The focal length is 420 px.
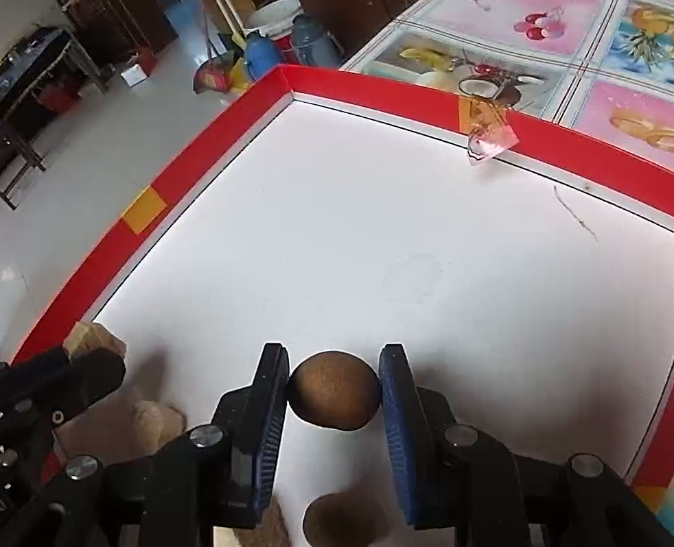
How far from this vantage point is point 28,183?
2.533m

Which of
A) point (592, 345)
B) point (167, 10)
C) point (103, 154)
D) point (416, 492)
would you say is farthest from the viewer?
point (167, 10)

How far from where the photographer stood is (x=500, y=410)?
13.3 centimetres

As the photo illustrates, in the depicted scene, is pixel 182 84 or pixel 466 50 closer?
pixel 466 50

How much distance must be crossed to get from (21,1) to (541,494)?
531.4 cm

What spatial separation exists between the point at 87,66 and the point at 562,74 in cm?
379.3

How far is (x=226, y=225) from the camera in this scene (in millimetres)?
221

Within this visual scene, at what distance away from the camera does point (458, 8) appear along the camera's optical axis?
28.4 centimetres

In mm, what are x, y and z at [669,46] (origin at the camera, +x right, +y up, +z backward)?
(238, 156, -196)

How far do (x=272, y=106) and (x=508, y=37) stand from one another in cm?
17.9

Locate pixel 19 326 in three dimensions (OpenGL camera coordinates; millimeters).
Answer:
(-1519, -283, -1603)

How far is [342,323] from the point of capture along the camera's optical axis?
6.69 inches

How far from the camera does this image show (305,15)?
1.391 m

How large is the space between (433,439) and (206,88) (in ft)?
7.864

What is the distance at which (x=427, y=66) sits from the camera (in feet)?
0.830

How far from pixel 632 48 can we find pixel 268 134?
0.854 ft

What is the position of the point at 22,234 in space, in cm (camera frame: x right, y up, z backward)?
(-197.0, 21.3, -210.6)

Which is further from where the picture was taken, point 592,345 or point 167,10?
point 167,10

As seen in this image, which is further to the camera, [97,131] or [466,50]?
[97,131]

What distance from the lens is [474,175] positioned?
0.189 meters

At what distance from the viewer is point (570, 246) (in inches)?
6.12

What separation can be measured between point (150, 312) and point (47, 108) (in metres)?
4.136

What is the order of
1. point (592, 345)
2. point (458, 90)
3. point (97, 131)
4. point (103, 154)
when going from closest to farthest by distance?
point (592, 345) < point (458, 90) < point (103, 154) < point (97, 131)
